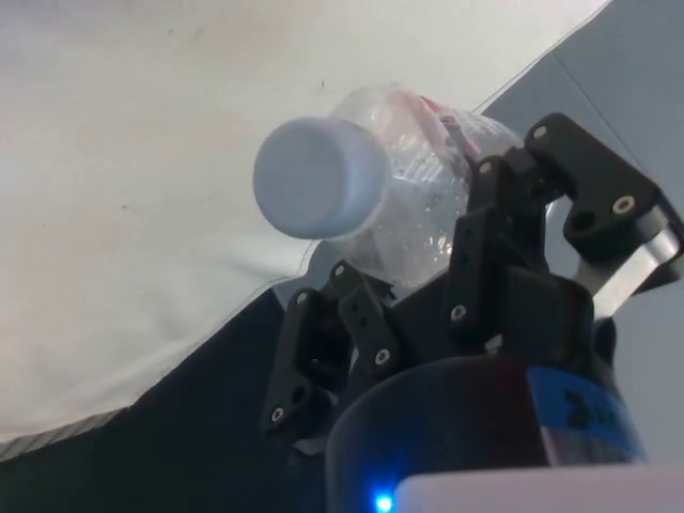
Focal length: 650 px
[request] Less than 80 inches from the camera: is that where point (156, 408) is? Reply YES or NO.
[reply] YES
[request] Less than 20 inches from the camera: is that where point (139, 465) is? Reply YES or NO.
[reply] NO
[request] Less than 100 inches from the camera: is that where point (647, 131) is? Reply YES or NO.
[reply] YES
